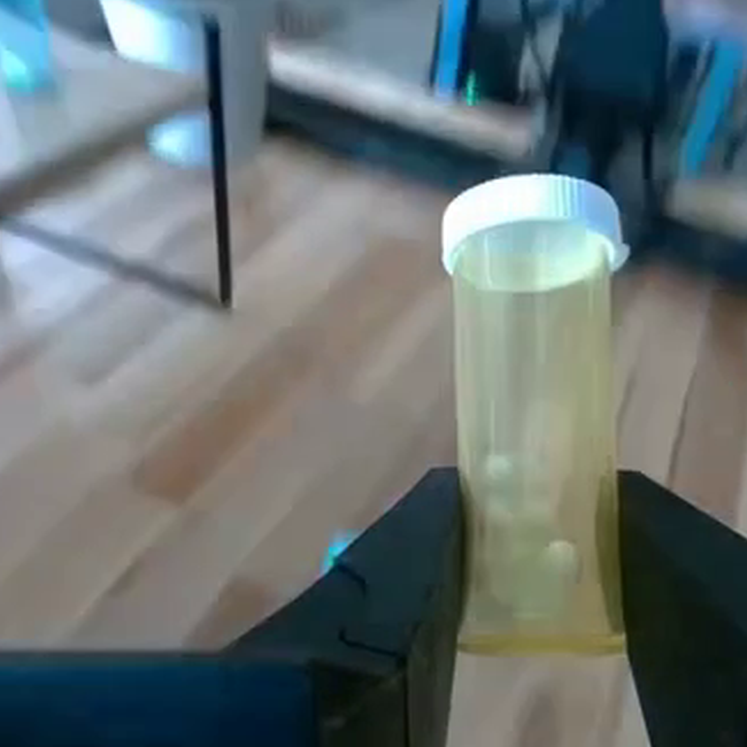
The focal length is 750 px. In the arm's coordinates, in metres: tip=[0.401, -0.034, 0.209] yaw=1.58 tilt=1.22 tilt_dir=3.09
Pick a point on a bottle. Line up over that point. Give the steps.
Bottle: at (534, 244)
Going straight down, the gripper lands at: (549, 508)
Error right in the picture: about -0.008 m
Error up in the picture: about 0.018 m
Picture right, in the arm's axes = (cos(yaw), sin(yaw)) = (cos(1.58), sin(1.58)) = (-0.009, 1.000)
Picture up, in the arm's axes = (-sin(yaw), cos(yaw)) = (-1.000, -0.009)
Move = error right * picture right + error up * picture up = -0.008 * (-0.009, 1.000) + 0.018 * (-1.000, -0.009) = (-0.018, -0.008) m
New position = tip + move = (0.401, -0.034) + (-0.018, -0.008) = (0.383, -0.042) m
Distance to move = sqrt((-0.018)^2 + (-0.008)^2) = 0.01970 m
Lined up before moving (within 0.02 m)? 0.01970 < 0.02, so yes
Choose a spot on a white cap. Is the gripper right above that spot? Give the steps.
White cap: at (525, 198)
Going straight down, the gripper lands at: (549, 508)
Error right in the picture: about -0.010 m
Error up in the picture: about 0.023 m
Picture right, in the arm's axes = (cos(yaw), sin(yaw)) = (cos(1.58), sin(1.58)) = (-0.009, 1.000)
Picture up, in the arm's axes = (-sin(yaw), cos(yaw)) = (-1.000, -0.009)
Move = error right * picture right + error up * picture up = -0.010 * (-0.009, 1.000) + 0.023 * (-1.000, -0.009) = (-0.023, -0.010) m
New position = tip + move = (0.401, -0.034) + (-0.023, -0.010) = (0.378, -0.044) m
Distance to move = sqrt((-0.023)^2 + (-0.010)^2) = 0.025 m
Lined up (within 0.02 m)? 0.025 >= 0.02, so no
